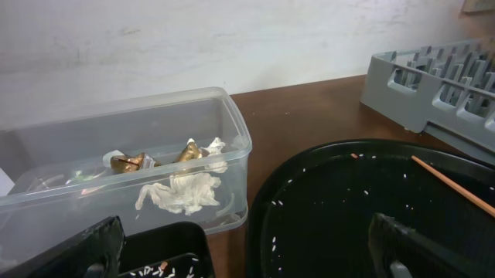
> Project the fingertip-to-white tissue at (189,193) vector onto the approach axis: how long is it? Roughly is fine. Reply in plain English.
The remaining forward travel before the fingers are even with the white tissue at (189,193) is 15 cm.
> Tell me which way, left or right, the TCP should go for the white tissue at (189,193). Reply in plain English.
To center on the white tissue at (189,193), the arm must translate left.
